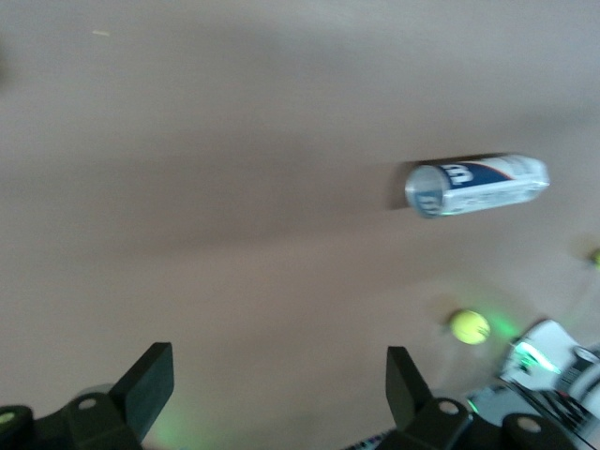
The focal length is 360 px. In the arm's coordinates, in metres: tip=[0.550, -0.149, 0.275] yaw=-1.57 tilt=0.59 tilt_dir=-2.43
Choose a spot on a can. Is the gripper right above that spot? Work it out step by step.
Can: at (472, 185)
Going straight down, the gripper lands at: (186, 169)
Offset right in the image ≈ 0.370 m
Offset up in the image ≈ -0.068 m
Image right, in the arm's axes = (cos(yaw), sin(yaw)) = (cos(-1.57), sin(-1.57)) = (0.001, -1.000)
Image up, in the arm's axes = (-sin(yaw), cos(yaw)) = (1.000, 0.001)
Move = offset right × image right + offset up × image up = 0.370 × (0.001, -1.000) + (-0.068) × (1.000, 0.001) = (-0.068, -0.370) m
New position = tip + move = (0.550, -0.149) + (-0.068, -0.370) = (0.482, -0.519) m
Distance to move = √((-0.068)² + (-0.370)²) = 0.376 m
Lined up (within 0.02 m)? 0.376 ≥ 0.02, so no
